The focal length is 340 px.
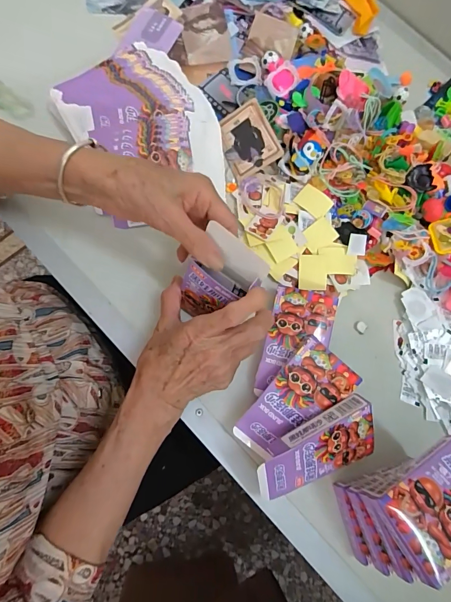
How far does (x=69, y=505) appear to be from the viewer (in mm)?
292

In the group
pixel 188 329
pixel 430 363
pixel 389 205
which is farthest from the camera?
pixel 389 205

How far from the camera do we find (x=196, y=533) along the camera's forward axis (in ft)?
2.92

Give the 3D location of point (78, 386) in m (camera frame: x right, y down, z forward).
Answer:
(-0.154, 0.089, 0.358)

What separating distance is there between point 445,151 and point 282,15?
0.29 meters

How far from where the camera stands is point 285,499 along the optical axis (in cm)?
33.8

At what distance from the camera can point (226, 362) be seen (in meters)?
0.29

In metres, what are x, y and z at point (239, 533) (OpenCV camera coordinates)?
(0.037, 0.597, 0.877)

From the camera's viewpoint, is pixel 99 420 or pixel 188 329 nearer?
pixel 188 329

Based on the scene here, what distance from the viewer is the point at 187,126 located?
0.39m

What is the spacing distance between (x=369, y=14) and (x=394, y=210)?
1.025 feet

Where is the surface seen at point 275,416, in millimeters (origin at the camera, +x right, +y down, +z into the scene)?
(47, 110, 325)

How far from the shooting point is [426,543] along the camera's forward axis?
254mm

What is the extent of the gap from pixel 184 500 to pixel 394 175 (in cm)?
89.2

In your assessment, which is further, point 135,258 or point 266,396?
point 135,258

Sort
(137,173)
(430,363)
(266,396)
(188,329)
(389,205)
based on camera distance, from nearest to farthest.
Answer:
(137,173), (188,329), (266,396), (430,363), (389,205)

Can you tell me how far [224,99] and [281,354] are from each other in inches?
13.01

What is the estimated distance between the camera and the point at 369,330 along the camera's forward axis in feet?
1.28

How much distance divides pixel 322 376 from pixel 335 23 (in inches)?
19.39

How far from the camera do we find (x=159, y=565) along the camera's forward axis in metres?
0.87

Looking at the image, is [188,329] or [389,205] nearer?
[188,329]

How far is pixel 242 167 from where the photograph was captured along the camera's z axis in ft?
1.37

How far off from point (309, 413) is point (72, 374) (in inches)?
9.68
